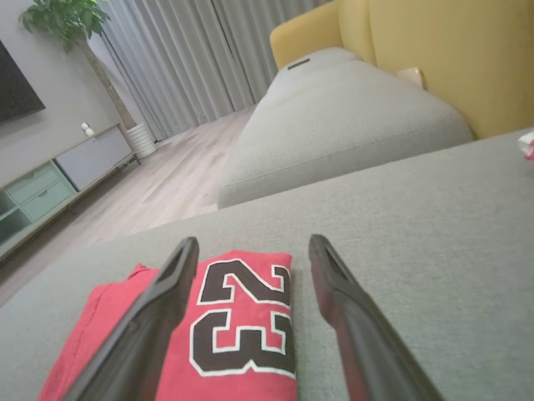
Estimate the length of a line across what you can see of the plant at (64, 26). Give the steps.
Real span ~ 70.3 cm
Edges: (24, 26), (101, 26)
Span in the image = 101 - 24 = 77 px
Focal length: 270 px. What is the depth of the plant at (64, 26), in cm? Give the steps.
Distance = focal length * real span / span in the image = 270 * 70.3 / 77 = 246.5 cm
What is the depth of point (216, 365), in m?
0.169
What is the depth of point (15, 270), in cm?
180.3
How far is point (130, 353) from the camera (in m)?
0.062
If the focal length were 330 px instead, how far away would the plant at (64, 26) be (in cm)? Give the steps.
Distance = focal length * real span / span in the image = 330 * 70.3 / 77 = 301.3 cm
